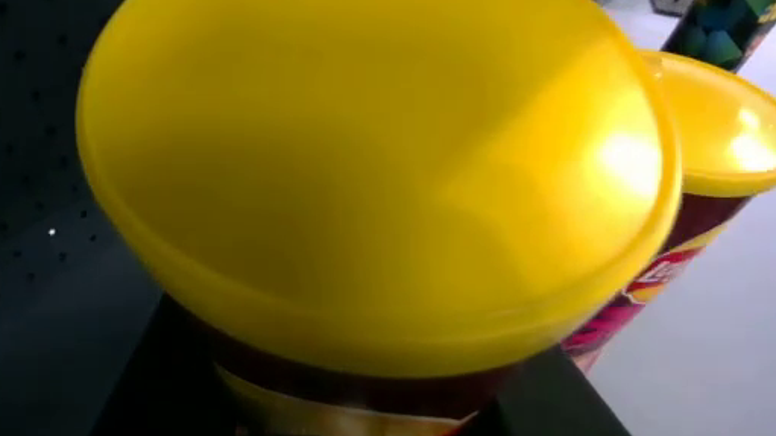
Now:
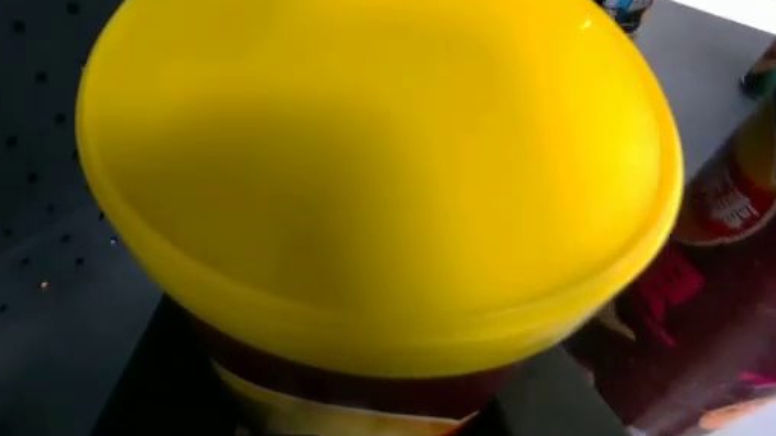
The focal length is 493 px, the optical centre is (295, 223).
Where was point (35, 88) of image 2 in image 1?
[32, 104]
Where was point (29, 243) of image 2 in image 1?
[21, 239]
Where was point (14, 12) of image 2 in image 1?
[17, 42]
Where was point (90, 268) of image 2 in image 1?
[74, 262]
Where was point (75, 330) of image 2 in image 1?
[61, 316]
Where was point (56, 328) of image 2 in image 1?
[44, 315]
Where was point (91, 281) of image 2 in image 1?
[75, 274]
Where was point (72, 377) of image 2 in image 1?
[59, 355]
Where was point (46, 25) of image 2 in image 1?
[43, 51]
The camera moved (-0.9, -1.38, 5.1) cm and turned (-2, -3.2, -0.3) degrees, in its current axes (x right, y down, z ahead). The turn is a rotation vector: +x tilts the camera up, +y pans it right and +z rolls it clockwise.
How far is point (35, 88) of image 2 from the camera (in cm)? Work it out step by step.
Same point in image 1: (32, 104)
Lens distortion: small
Corrected for the turn = (32, 104) rotated by (2, 3.2, 0.3) degrees = (65, 88)
Parallax in x = 65 - 35 = 30 px
Pixels from centre = 65 - 295 = -230 px
Depth = (focal length * move right - pixels from centre * move ahead) / parallax = (493 * (-0.9) - (-230) * 5.1) / 30 = (-443.7 - (-1173)) / 30 = 729.3 / 30 = 24.3 cm
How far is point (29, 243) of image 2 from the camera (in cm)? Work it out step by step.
Same point in image 1: (21, 239)
Lens distortion: small
Corrected for the turn = (21, 239) rotated by (2, 3.2, 0.3) degrees = (56, 220)
Parallax in x = 56 - 29 = 27 px
Pixels from centre = 56 - 295 = -239 px
Depth = (focal length * move right - pixels from centre * move ahead) / parallax = (493 * (-0.9) - (-239) * 5.1) / 27 = (-443.7 - (-1218.9)) / 27 = 775.2 / 27 = 28.7 cm
